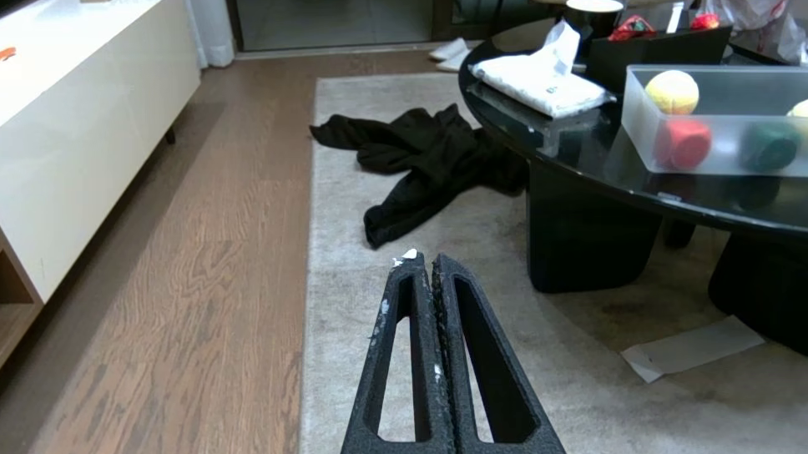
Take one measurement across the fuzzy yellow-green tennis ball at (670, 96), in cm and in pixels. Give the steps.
Real span ≈ 5.3 cm
Opposite edges: (659, 108), (691, 76)
Span in the image = √((691 - 659)² + (108 - 76)²) = 45 px
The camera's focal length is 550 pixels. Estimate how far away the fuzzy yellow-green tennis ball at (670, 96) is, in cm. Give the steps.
Distance = focal length × real span / span in the image = 550 × 5.3 / 45 = 64.8 cm
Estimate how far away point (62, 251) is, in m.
1.057
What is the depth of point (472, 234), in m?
1.292
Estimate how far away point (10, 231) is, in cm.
91.1
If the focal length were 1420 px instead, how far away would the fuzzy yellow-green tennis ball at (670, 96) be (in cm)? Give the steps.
Distance = focal length × real span / span in the image = 1420 × 5.3 / 45 = 167.2 cm
